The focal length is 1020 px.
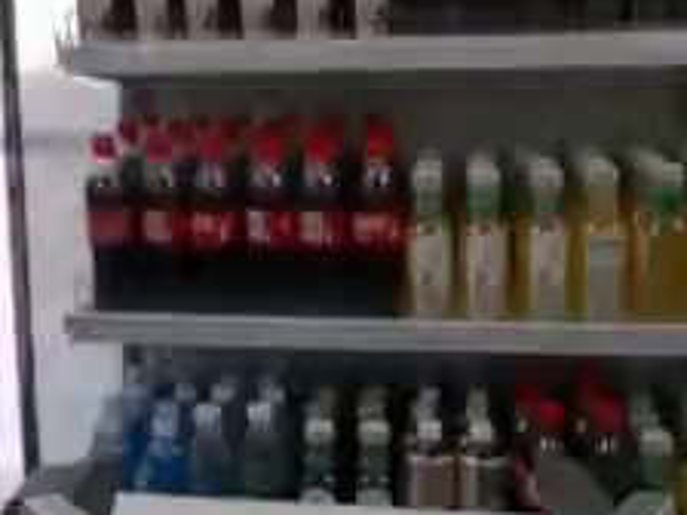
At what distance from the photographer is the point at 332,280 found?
52.95 inches

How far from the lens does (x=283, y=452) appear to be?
4.482 feet

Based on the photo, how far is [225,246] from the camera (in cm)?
133.4

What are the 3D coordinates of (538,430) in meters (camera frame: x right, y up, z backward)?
(0.249, -0.223, -1.337)

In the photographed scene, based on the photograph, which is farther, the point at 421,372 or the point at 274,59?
the point at 421,372

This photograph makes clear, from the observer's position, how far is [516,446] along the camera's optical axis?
53.08 inches

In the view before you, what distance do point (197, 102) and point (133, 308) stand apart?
0.427 m

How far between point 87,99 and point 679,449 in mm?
1070

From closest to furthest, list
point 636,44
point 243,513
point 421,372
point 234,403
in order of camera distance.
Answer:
1. point 243,513
2. point 636,44
3. point 234,403
4. point 421,372

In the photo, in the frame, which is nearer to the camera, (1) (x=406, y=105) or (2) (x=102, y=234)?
(2) (x=102, y=234)

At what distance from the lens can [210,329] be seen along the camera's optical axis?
4.326ft

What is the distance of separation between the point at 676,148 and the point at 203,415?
2.432 feet

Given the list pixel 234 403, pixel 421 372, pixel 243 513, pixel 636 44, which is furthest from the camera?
pixel 421 372

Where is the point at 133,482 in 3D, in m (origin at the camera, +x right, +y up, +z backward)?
(-0.289, -0.307, -1.375)

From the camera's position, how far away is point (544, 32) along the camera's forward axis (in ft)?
4.242

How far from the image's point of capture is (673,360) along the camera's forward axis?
4.892 ft

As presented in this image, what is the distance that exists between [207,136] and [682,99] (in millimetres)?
723

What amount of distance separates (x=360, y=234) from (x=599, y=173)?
12.28 inches

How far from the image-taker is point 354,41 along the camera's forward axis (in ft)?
4.150

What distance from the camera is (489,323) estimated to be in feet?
4.304

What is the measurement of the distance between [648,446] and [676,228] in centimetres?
28.0

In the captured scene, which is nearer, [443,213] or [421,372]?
[443,213]

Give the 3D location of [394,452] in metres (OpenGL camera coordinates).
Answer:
(0.066, -0.264, -1.393)
